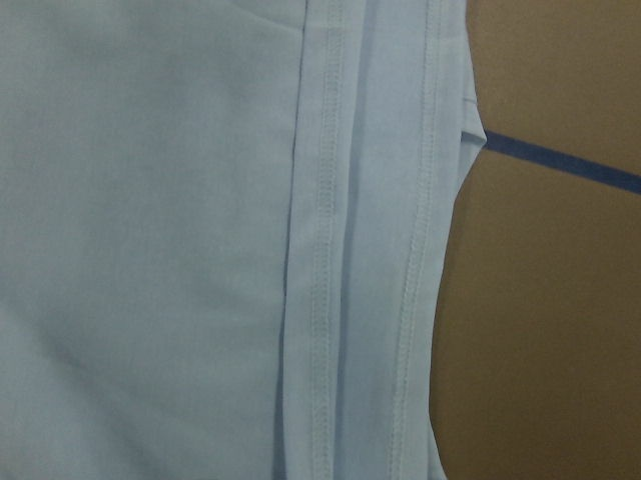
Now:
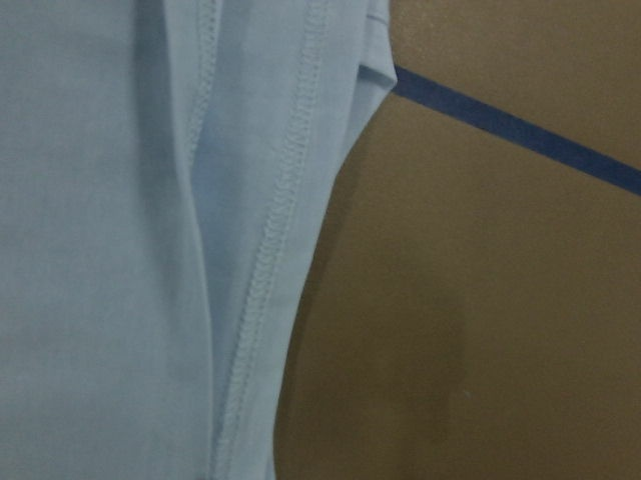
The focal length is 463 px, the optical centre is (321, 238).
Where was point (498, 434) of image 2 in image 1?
[601, 400]
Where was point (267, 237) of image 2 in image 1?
[411, 252]
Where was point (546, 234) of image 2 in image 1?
[614, 241]
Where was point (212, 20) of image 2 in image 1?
[363, 113]
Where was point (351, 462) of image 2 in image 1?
[488, 421]
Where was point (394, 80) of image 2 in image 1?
[484, 139]
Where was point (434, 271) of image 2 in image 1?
[532, 272]
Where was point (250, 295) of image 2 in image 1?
[403, 293]
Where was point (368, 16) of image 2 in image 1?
[463, 99]
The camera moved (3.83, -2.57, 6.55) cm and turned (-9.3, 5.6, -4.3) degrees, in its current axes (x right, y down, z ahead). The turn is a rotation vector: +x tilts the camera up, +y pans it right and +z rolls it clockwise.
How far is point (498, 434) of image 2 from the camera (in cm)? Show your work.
Match in image 1: (601, 400)
Lens distortion: small
Without the rotation = (601, 400) rotated by (9.3, -5.6, 4.3) degrees = (523, 331)
Shift in y = 331 - 434 = -103 px
Pixels from centre = 331 - 238 = 93 px
Depth = (focal length * move down - pixels from centre * move ahead) / shift = (463 * (-2.57) - 93 * 6.55) / (-103) = (-1189.91 - 609.15) / (-103) = -1799.06 / (-103) = 17.5 cm
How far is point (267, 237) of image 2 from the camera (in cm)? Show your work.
Match in image 1: (411, 252)
Lens distortion: small
Without the rotation = (411, 252) rotated by (9.3, -5.6, 4.3) degrees = (367, 182)
Shift in x = 367 - 267 = 100 px
Pixels from centre = 367 - 321 = 46 px
Depth = (focal length * move right - pixels from centre * move ahead) / shift = (463 * 3.83 - 46 * 6.55) / 100 = (1773.29 - 301.3) / 100 = 1471.99 / 100 = 14.7 cm
